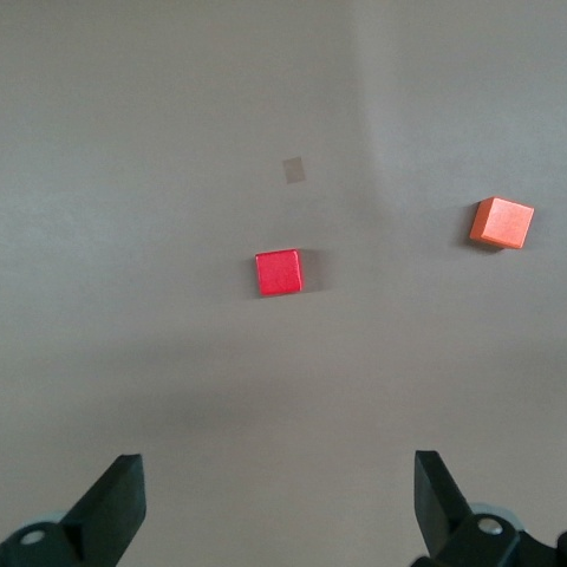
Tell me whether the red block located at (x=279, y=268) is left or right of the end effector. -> left
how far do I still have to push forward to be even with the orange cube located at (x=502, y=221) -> about 36.8 centimetres
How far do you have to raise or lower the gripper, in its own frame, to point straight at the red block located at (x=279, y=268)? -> up: 5.3 centimetres
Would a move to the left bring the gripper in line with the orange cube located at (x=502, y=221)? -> no
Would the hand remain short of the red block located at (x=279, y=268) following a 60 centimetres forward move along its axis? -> no
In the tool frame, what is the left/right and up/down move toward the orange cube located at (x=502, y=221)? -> right: 22.9 centimetres; up: 10.7 centimetres
